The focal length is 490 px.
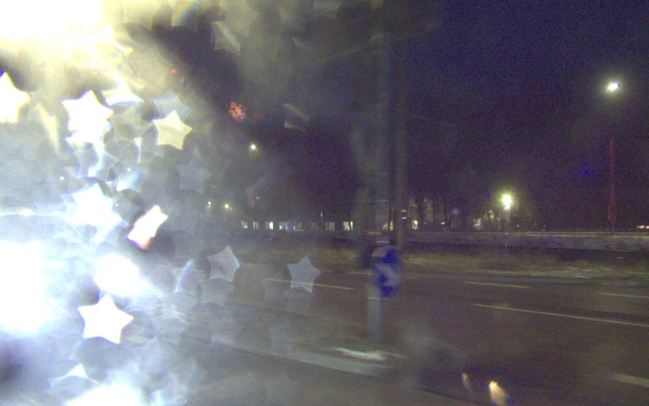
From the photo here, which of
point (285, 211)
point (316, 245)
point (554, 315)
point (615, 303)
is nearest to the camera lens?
point (554, 315)

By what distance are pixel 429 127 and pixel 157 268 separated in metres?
41.2

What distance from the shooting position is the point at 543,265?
14.1 metres

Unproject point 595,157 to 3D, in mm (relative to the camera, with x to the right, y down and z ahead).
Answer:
(30907, -4972, 56784)

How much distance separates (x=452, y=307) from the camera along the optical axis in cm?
906

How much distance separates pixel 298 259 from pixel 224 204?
60850mm

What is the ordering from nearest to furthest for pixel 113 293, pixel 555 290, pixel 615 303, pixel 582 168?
pixel 113 293 < pixel 615 303 < pixel 555 290 < pixel 582 168

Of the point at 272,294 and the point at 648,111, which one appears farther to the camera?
the point at 648,111

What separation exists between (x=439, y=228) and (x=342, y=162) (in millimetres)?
19438

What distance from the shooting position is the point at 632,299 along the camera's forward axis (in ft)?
32.8

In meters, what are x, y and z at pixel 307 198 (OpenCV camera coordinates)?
(-2.58, -0.66, 72.03)

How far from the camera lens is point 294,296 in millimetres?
10238

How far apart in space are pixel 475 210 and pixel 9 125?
5095cm

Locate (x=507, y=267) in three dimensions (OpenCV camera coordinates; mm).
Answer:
(5345, 1830, 14439)

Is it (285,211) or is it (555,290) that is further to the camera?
(285,211)

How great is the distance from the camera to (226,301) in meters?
8.79

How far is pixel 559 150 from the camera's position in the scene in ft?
156

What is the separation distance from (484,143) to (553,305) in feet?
148

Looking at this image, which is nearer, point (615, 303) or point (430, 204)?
point (615, 303)

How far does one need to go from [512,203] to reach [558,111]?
30.9 ft

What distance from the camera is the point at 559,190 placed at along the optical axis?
48.4 metres

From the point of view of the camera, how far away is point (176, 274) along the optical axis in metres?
14.9

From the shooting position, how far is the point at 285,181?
67387 mm
